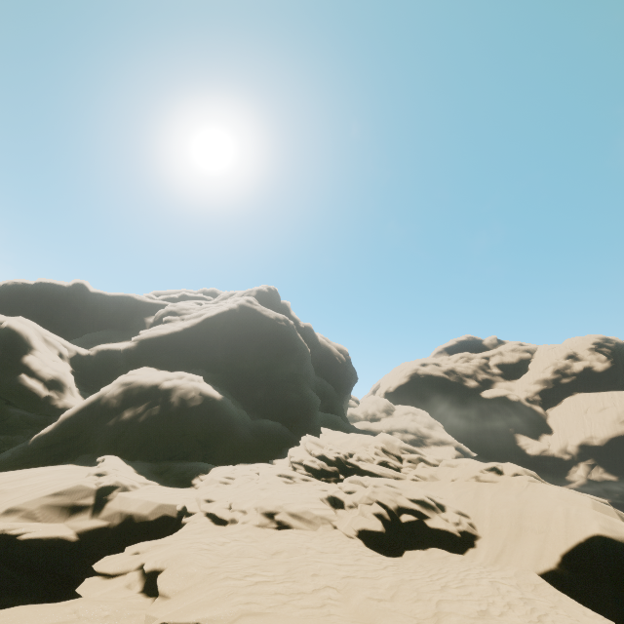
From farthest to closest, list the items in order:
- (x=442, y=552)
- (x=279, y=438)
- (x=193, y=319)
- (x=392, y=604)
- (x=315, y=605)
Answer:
1. (x=193, y=319)
2. (x=279, y=438)
3. (x=442, y=552)
4. (x=392, y=604)
5. (x=315, y=605)

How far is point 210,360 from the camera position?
3822 centimetres

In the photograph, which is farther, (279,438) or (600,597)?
(279,438)

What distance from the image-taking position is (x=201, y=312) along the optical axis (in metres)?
42.1

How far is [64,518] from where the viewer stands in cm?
1331

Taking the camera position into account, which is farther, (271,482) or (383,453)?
(383,453)

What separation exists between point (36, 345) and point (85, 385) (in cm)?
807

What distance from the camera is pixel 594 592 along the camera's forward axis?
7793 mm

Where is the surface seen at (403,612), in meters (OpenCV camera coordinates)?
(1.56, 5.16, 5.35)

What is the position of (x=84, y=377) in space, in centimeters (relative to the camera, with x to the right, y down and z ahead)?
(-2237, 647, 3066)

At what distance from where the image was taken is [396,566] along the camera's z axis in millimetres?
8633

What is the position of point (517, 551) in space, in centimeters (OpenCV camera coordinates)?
(594, 692, 902)

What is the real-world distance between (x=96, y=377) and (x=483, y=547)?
112 feet

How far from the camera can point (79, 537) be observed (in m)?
12.7

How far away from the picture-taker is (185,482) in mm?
18875

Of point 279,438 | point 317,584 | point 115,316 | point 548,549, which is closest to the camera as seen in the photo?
point 317,584

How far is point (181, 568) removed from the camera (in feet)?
21.2

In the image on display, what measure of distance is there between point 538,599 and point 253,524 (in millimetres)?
8339

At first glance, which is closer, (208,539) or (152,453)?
(208,539)

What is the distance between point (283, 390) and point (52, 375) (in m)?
22.2

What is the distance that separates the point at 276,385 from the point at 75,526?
27.2 m

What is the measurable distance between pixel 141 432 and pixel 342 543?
16.8m

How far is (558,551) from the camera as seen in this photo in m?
8.42
